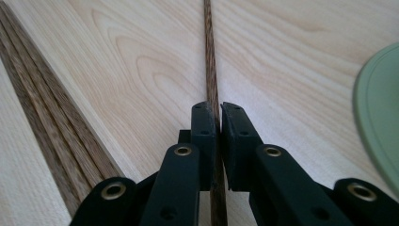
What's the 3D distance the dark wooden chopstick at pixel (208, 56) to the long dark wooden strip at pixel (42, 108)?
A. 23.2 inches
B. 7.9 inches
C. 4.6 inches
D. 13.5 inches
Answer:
C
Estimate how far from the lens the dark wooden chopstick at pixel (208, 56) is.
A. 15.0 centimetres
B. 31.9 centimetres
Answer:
A
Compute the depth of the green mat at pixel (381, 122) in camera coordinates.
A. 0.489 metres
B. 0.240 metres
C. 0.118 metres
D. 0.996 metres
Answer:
C
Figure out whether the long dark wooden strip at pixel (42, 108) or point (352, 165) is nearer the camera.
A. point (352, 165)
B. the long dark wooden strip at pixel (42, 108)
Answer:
A
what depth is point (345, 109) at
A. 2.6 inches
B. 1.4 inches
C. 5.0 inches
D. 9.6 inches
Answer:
C
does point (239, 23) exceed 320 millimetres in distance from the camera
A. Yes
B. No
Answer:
B
